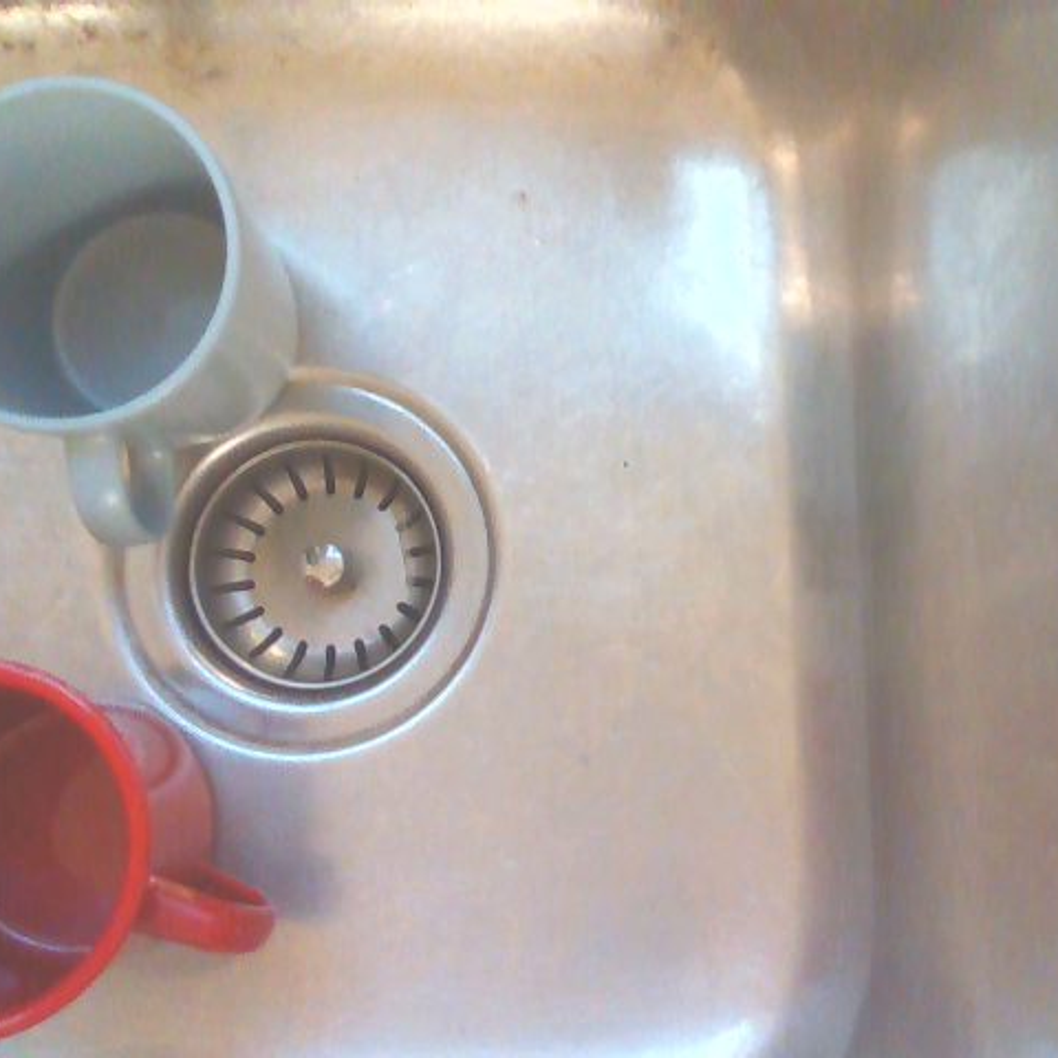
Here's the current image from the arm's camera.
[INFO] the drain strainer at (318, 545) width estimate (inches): 3.0
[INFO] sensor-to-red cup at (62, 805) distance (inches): 15.1
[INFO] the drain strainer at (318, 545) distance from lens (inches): 16.0
